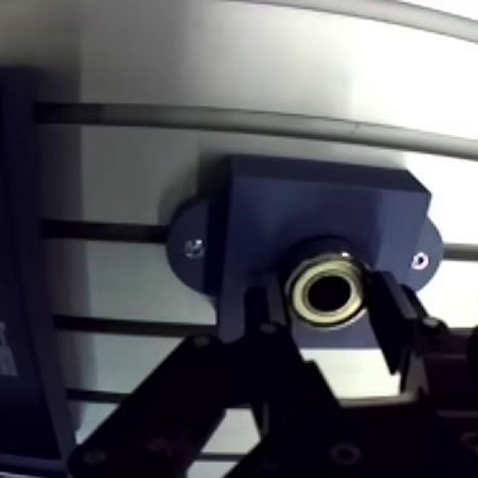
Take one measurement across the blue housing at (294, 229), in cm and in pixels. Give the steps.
Actual size ≈ 10.4 cm
Endpoints: (170, 264), (429, 193)
Size in the image = √((429 − 170)² + (264 − 193)²) = 269 px
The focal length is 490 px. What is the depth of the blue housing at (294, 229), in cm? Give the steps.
Depth = focal length × actual size / size in the image = 490 × 10.4 / 269 = 18.9 cm
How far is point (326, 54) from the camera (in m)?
0.168
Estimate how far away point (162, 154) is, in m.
0.183
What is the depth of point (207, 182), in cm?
19.0
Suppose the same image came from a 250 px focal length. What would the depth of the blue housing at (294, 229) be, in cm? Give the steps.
Depth = focal length × actual size / size in the image = 250 × 10.4 / 269 = 9.7 cm
